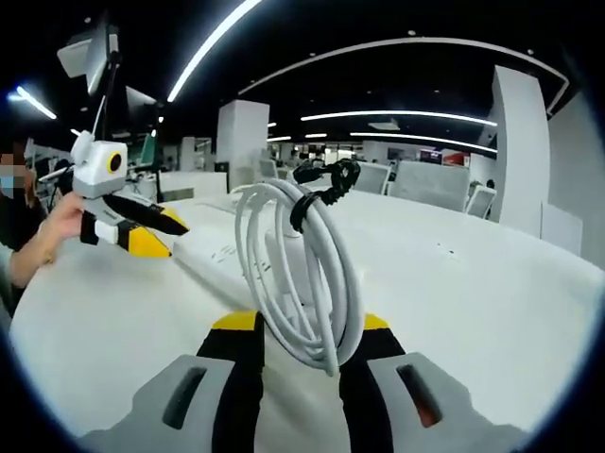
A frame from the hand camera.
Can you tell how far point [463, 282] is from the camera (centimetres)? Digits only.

17.7

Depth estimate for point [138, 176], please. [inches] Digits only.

57.0

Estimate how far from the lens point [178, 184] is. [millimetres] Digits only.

1750

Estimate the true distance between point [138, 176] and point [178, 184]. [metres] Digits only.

0.462

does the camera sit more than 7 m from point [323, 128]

Nope

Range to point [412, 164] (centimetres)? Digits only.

94.8

